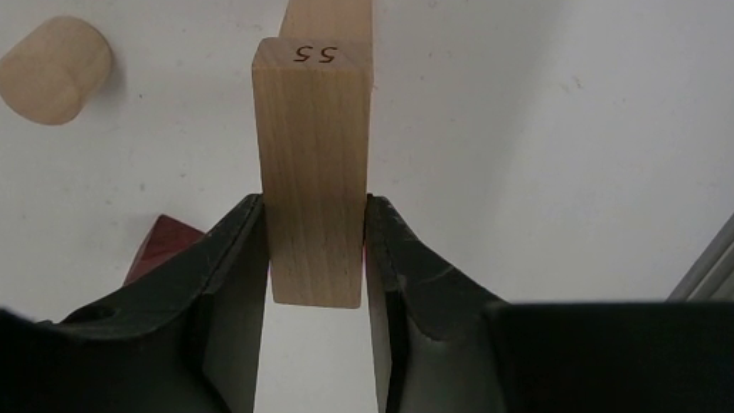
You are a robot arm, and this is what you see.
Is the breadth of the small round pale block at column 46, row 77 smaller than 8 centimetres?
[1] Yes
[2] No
1
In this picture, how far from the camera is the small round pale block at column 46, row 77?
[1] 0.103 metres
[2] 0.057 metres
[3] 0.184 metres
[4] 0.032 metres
3
